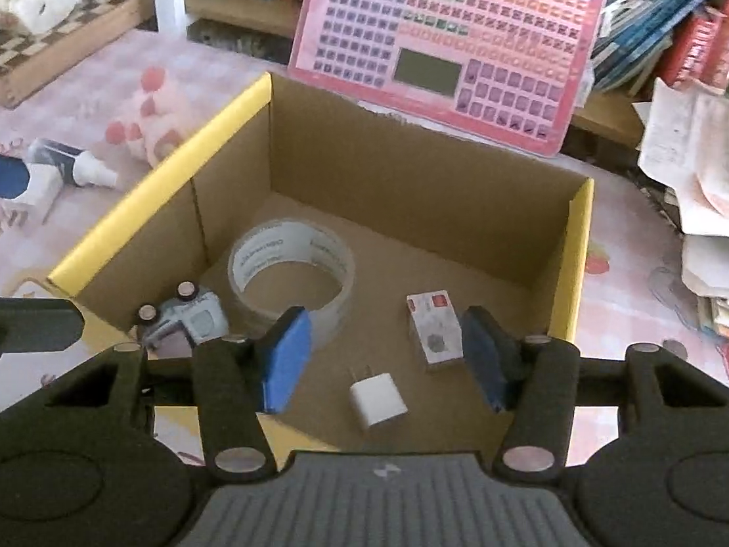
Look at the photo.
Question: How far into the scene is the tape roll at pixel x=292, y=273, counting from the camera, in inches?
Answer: About 14.0 inches.

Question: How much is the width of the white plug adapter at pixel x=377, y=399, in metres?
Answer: About 0.028 metres.

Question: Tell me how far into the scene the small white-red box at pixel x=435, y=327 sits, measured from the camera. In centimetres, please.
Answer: About 32.2 centimetres.

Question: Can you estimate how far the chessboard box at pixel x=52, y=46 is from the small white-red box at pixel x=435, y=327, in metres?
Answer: About 0.555 metres.

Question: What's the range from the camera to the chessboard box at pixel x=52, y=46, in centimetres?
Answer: About 49.2 centimetres.

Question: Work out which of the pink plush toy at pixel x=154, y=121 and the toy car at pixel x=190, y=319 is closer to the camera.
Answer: The toy car.

